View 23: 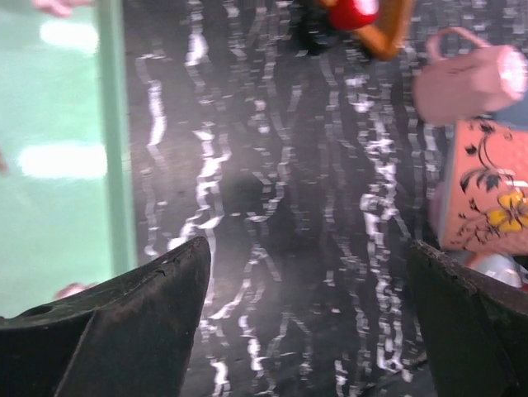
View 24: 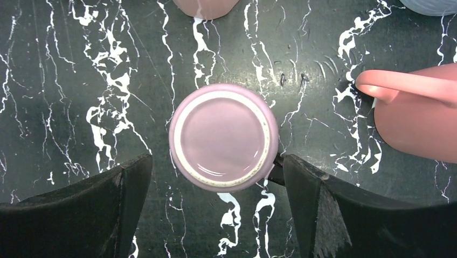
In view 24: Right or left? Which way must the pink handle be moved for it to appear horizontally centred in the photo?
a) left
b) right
a) left
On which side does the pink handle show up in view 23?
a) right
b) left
a) right
